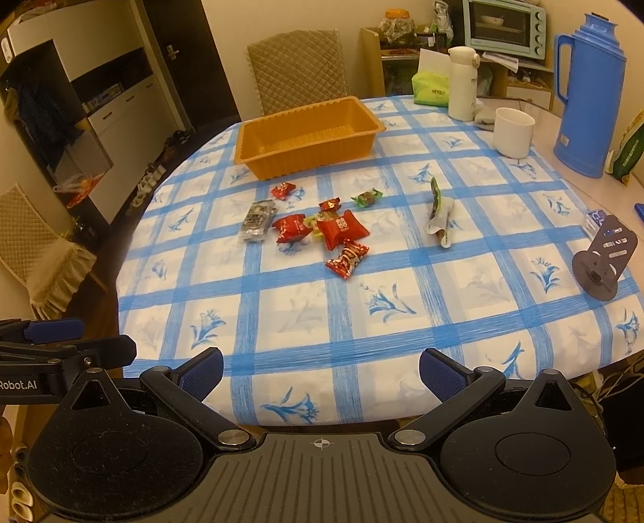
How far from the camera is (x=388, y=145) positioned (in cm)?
56.0

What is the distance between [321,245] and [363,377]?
0.639ft

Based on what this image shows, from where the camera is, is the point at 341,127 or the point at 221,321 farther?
the point at 341,127

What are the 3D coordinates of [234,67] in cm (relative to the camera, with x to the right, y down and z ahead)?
(-46.4, -113.2, 127.5)

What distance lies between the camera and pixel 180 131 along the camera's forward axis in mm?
2793

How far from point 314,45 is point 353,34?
27.4 cm

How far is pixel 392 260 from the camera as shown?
14.91 inches

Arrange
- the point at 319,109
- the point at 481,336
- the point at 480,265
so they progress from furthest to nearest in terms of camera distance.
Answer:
the point at 319,109 > the point at 480,265 > the point at 481,336

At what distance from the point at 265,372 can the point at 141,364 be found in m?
0.186

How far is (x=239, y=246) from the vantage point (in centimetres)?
44.8

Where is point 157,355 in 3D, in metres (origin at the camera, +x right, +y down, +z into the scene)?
(-0.219, 0.102, 0.352)

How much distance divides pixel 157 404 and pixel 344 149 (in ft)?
1.732

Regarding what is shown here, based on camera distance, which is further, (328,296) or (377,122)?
(377,122)

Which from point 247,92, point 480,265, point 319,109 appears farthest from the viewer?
point 247,92

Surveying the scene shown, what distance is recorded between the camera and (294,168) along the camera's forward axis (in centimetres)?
53.5

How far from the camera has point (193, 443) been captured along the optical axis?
5.2 centimetres

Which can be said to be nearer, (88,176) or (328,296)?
(328,296)

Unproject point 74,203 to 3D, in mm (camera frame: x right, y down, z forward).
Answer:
(-1884, -574, 1670)

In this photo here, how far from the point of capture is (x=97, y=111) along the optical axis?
63.73 inches

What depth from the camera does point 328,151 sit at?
51.2 centimetres

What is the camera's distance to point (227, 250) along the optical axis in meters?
0.448

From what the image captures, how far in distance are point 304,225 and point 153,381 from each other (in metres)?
0.348

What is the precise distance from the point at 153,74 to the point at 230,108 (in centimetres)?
100.1
